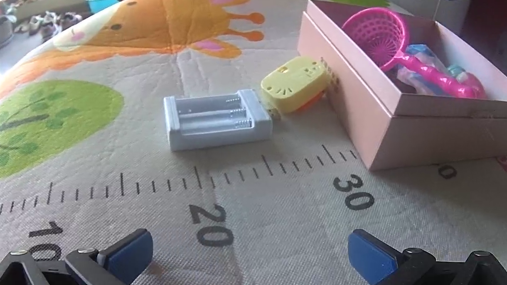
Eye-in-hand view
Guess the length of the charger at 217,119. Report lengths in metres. 0.076
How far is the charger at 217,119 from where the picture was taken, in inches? 9.1
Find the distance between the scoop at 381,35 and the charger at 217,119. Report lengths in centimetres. 18.4
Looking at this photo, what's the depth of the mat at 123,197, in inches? 7.2
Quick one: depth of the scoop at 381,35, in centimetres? 27.2
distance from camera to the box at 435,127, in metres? 0.202
